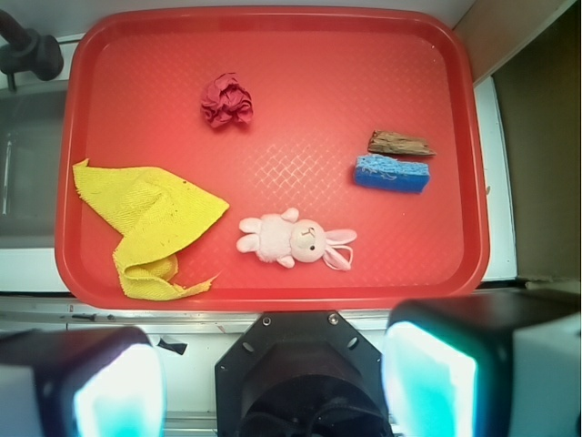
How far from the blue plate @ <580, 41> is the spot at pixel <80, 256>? Not in frame.
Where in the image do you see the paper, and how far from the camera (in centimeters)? <225, 101>, 28.9 cm
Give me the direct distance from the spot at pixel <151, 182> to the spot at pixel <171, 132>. About 5.7 cm.
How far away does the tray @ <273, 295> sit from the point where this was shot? About 27.3 cm.
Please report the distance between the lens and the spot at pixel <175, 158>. About 29.6 cm.
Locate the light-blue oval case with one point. Not in frame.
